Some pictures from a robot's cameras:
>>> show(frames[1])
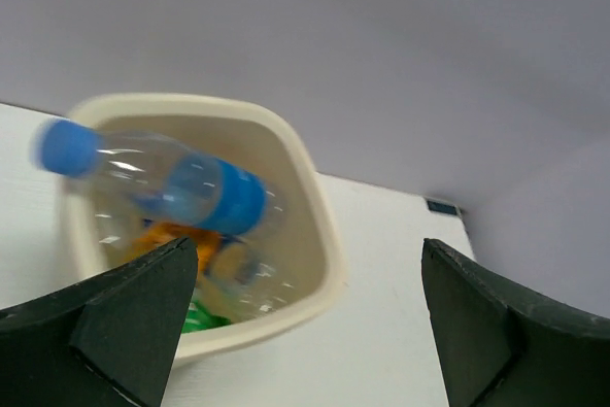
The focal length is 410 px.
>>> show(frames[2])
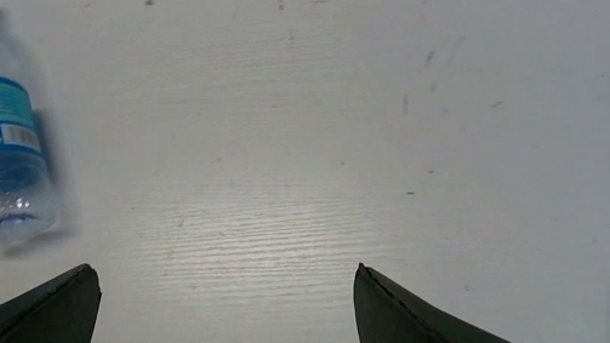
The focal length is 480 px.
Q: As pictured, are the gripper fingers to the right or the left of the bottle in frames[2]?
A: Right.
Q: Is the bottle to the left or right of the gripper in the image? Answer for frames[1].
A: Left.
